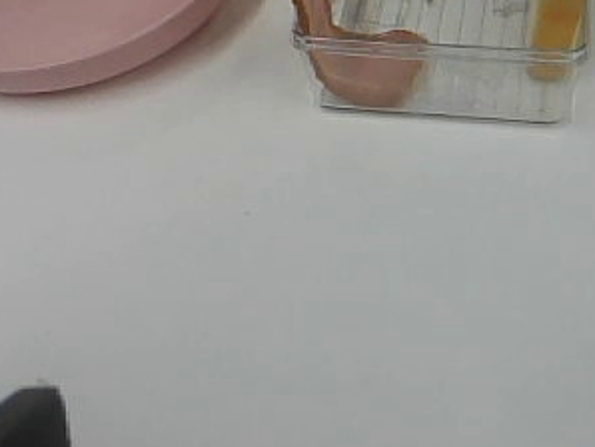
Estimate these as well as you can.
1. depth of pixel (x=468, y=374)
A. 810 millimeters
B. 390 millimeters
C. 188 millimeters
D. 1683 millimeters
B. 390 millimeters
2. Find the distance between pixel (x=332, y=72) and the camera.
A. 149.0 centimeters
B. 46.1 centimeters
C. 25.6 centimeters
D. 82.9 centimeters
B. 46.1 centimeters
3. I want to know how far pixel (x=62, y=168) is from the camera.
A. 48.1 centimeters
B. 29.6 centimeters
A. 48.1 centimeters
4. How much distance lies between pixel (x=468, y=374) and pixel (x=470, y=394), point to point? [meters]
0.009 meters
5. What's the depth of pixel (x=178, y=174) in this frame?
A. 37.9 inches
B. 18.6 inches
B. 18.6 inches
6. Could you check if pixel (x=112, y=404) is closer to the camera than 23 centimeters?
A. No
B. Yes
A. No
